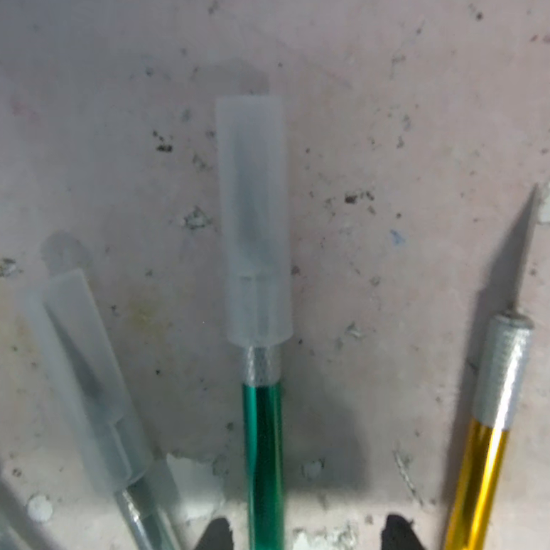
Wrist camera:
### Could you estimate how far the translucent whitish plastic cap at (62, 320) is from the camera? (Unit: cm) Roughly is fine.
9 cm.

